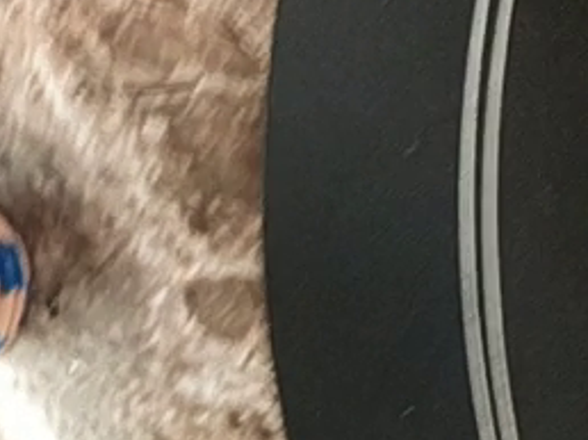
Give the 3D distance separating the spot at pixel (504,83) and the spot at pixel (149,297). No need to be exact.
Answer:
Roughly 9 cm.
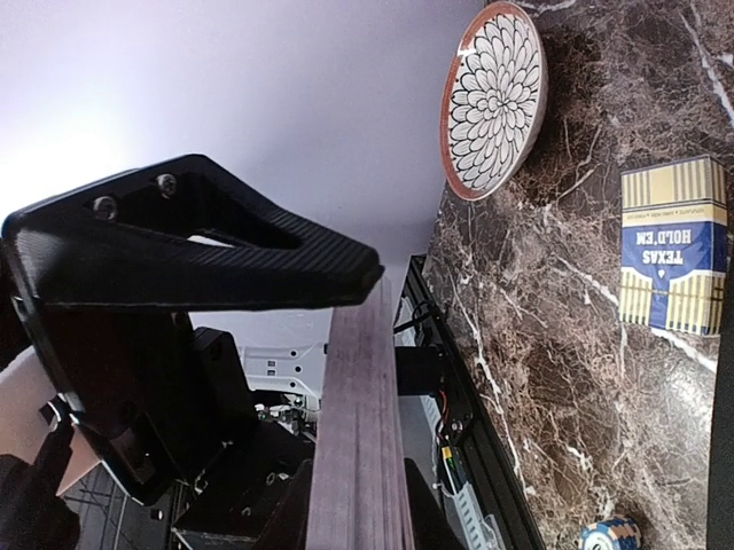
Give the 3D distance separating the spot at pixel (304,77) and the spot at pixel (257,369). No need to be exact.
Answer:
Roughly 37 cm.
